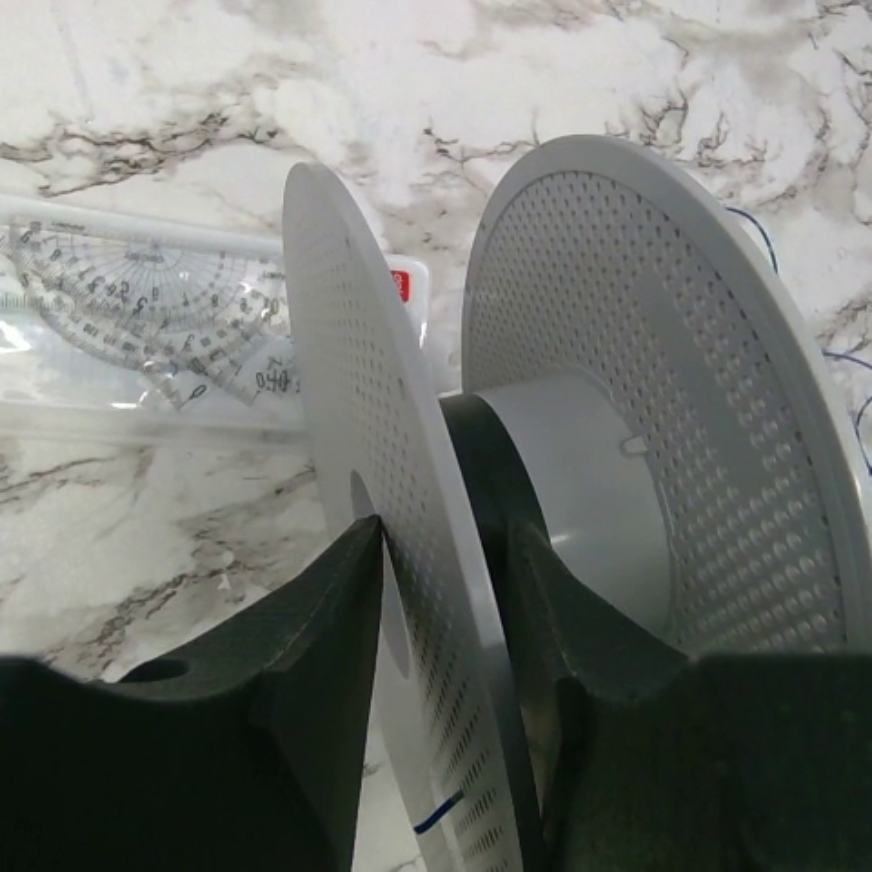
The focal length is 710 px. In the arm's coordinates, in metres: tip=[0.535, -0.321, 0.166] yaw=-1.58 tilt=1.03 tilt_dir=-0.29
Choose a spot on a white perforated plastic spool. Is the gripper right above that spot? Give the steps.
White perforated plastic spool: at (609, 271)
Going straight down, the gripper lands at: (304, 524)
Offset right in the picture ≈ 0.039 m
Offset up in the picture ≈ 0.060 m
Picture right, in the arm's axes = (cos(yaw), sin(yaw)) = (cos(-1.58), sin(-1.58)) = (-0.009, -1.000)
Picture up, in the arm's axes = (-sin(yaw), cos(yaw)) = (1.000, -0.009)
Move = offset right · picture right + offset up · picture up = 0.039 · (-0.009, -1.000) + 0.060 · (1.000, -0.009) = (0.060, -0.040) m
Goal = tip + move = (0.535, -0.321) + (0.060, -0.040) = (0.595, -0.361) m
Distance to move = √(0.060² + (-0.040)²) = 0.072 m
Lined up (within 0.02 m)? 0.072 ≥ 0.02, so no
